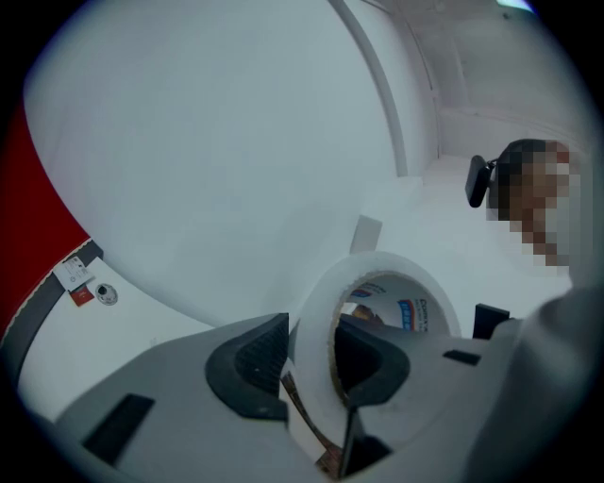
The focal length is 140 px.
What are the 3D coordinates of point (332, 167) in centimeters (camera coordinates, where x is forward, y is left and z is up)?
(58.6, -13.0, 33.9)

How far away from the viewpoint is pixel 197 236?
0.406 meters

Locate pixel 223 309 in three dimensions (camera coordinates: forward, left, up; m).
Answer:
(0.546, 0.354, -0.295)

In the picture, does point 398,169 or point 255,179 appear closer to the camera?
point 255,179

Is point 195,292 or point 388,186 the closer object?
point 195,292

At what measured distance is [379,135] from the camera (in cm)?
66.5

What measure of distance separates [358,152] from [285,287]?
2.563 feet

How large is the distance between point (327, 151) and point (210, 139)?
0.446 metres

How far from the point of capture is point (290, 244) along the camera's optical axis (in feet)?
2.020

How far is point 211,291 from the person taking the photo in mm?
494

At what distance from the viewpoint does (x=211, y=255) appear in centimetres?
45.2

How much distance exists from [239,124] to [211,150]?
12.1cm

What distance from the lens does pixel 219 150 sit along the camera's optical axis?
351 mm

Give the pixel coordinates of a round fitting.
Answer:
[109, 294]

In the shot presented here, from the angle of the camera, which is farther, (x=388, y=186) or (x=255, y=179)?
(x=388, y=186)

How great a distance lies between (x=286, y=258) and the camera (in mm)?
631

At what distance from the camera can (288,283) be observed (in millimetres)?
693

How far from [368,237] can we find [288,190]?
0.519 metres
